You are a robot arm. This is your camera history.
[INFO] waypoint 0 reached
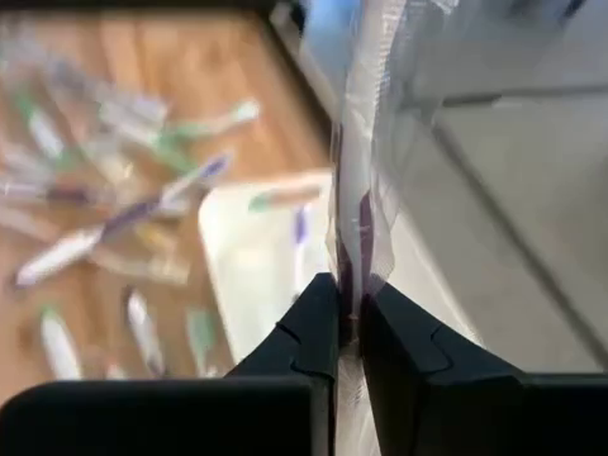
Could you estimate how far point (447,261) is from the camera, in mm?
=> Close to 1423 mm.
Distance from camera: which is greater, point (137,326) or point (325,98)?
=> I'd go with point (325,98).
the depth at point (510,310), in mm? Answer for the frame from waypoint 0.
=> About 1358 mm.
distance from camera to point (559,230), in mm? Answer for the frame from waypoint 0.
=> Looks like 1624 mm.
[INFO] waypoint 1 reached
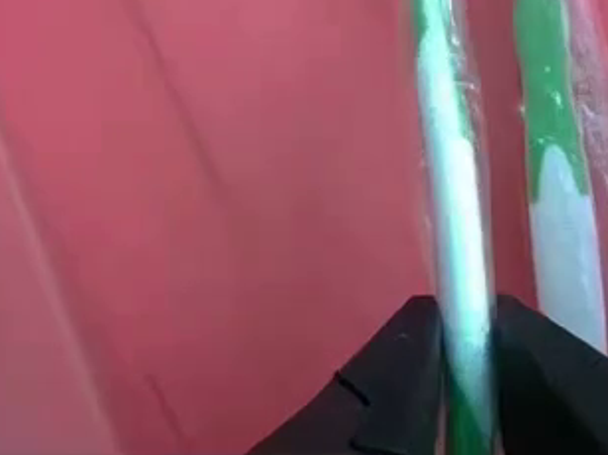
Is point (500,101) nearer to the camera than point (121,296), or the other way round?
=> That would be point (500,101).
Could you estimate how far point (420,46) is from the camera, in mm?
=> Roughly 124 mm.
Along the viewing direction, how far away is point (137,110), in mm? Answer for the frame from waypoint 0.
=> Depth: 379 mm.
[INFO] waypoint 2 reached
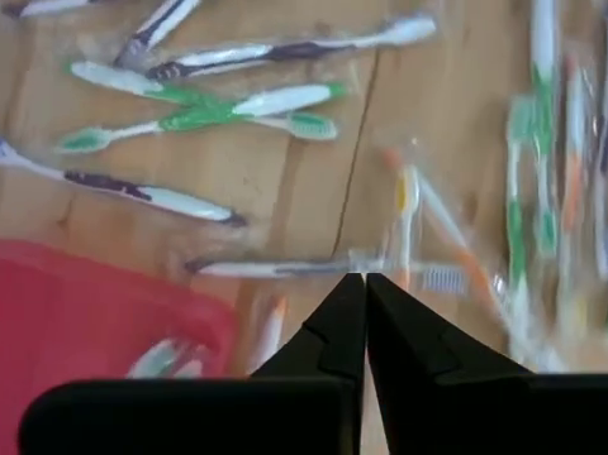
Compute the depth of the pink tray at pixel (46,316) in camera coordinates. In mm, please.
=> Roughly 280 mm.
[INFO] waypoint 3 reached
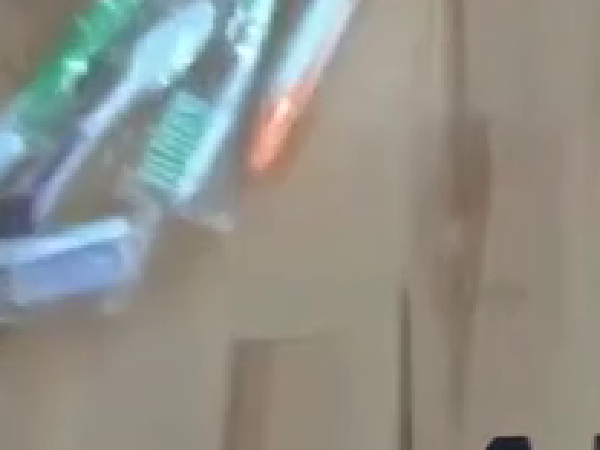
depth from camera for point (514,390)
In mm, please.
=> 219 mm.
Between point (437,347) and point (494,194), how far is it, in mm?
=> They're about 45 mm apart.
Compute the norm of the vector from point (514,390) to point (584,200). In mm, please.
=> It's about 55 mm.
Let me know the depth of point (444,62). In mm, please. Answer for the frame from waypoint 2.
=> Point (444,62) sits about 263 mm away.
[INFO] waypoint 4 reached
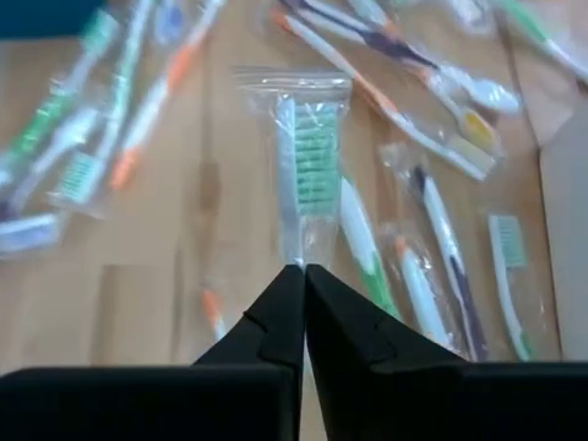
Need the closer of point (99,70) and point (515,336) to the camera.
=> Point (515,336) is nearer the lens.
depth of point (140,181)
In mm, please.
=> Its depth is about 240 mm.
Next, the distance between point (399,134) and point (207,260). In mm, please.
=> It comes to 142 mm.
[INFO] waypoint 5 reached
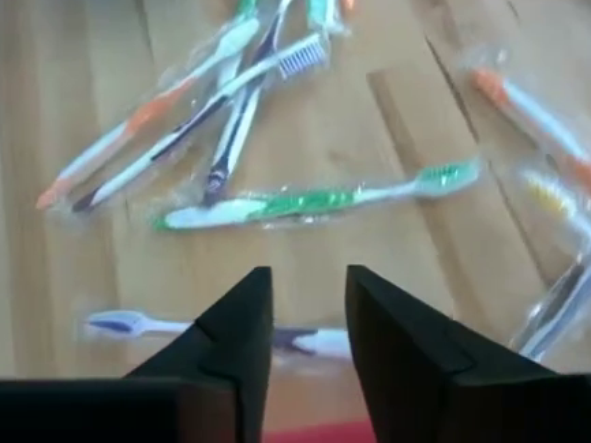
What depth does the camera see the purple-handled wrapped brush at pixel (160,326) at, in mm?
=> The camera is 242 mm from the purple-handled wrapped brush at pixel (160,326).
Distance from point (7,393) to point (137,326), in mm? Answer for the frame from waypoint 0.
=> approx 79 mm
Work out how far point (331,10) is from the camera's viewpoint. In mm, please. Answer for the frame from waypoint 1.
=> Looks like 148 mm.
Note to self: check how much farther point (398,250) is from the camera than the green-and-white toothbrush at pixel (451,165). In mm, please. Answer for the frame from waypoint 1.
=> The gap is 28 mm.
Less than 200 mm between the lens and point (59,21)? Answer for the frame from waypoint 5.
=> No
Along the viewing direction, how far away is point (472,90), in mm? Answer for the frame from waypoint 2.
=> It's roughly 262 mm from the lens.
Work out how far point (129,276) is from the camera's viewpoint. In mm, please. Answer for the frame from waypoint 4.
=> Its depth is about 221 mm.
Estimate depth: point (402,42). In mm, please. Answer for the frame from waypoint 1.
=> Depth: 141 mm.
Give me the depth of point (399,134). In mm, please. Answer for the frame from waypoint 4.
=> About 255 mm.
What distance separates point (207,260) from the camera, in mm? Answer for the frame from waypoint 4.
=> 226 mm, roughly.
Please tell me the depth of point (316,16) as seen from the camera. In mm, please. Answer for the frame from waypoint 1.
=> 149 mm or so.
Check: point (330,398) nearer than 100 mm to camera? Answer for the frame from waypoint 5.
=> No
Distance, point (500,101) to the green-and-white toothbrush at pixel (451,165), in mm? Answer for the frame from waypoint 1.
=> approx 31 mm
